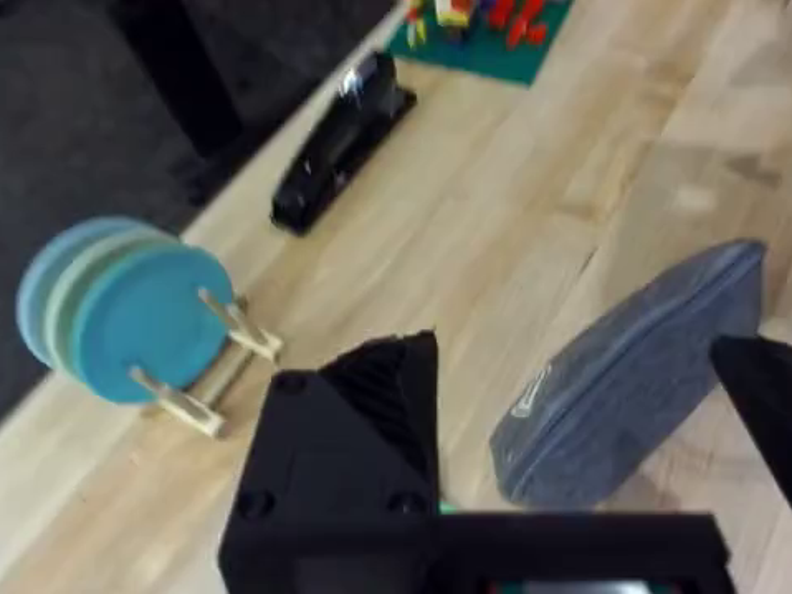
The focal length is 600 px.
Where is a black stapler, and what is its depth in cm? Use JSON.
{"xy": [371, 105], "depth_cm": 52.6}
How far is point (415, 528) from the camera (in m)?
0.10
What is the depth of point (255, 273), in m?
0.50
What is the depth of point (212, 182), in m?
1.73
